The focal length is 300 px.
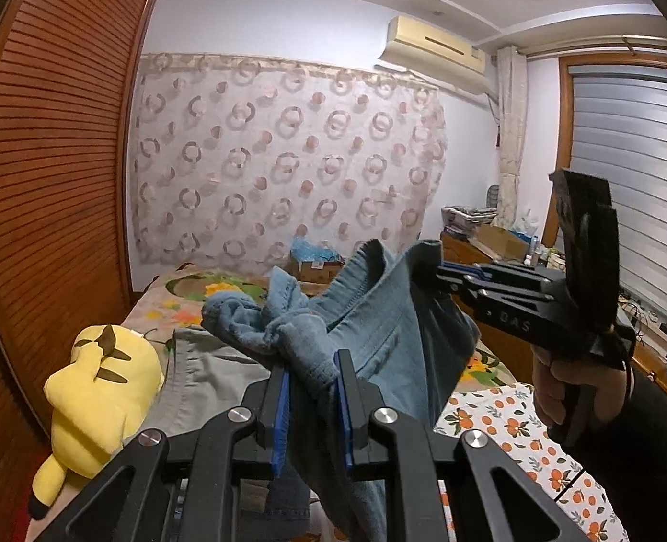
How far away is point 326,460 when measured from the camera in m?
0.102

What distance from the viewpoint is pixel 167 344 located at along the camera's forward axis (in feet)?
2.346

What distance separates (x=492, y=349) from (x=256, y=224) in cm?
168.8

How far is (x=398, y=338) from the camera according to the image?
0.137m

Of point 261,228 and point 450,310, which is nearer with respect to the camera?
point 450,310

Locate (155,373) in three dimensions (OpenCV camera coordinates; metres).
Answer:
(-0.402, 0.229, 0.553)

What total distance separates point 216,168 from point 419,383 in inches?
73.54

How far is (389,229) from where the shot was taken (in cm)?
208.6

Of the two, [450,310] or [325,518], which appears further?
[325,518]

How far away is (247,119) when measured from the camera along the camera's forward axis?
161.1 cm

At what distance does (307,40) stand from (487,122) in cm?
147.1

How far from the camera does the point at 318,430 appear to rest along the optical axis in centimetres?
10.5

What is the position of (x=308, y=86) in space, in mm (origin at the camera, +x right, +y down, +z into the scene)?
(-137, -1175, 1610)

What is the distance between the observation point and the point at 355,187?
6.307 ft

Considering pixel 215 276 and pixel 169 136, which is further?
pixel 169 136

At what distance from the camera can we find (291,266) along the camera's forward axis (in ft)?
6.451

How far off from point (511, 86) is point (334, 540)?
2569 millimetres
